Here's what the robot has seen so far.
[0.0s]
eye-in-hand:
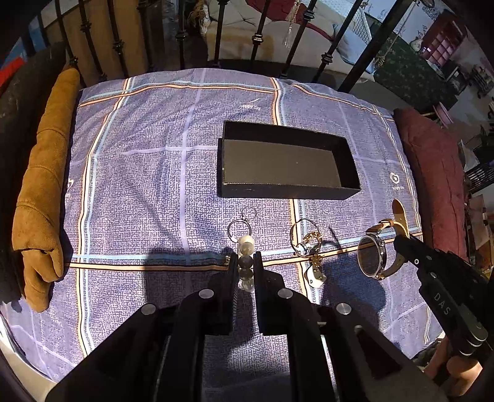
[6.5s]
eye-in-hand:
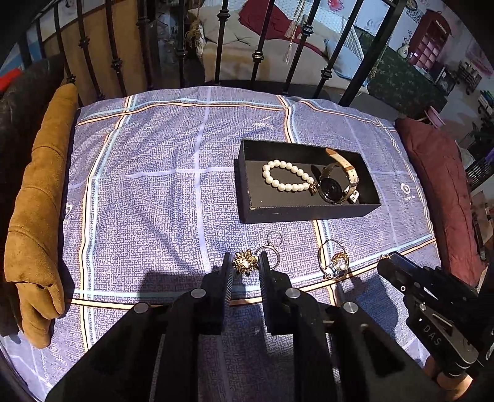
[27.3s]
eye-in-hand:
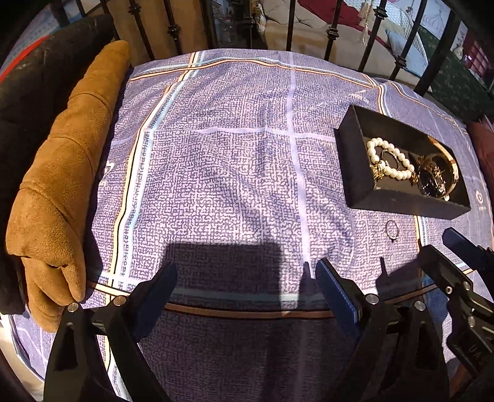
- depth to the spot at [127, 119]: 19.6 centimetres.
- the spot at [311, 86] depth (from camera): 20.4 centimetres.
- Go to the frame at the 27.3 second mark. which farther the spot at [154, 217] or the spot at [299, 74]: The spot at [299, 74].
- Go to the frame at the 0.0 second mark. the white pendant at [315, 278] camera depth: 22.8 centimetres.
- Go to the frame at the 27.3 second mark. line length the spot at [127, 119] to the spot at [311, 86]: 25.0 centimetres.
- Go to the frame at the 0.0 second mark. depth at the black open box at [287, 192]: 23.8 centimetres.
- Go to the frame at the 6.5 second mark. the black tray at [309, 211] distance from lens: 21.0 centimetres.
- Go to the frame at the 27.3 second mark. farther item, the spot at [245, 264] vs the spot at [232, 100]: The spot at [232, 100].
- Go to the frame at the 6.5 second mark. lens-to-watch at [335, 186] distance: 26.2 centimetres.
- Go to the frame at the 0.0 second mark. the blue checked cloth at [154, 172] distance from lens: 23.1 centimetres.
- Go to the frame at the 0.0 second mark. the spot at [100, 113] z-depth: 24.2 centimetres.
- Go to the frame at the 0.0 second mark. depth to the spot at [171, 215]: 22.0 centimetres.
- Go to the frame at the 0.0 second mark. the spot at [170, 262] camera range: 20.2 centimetres.
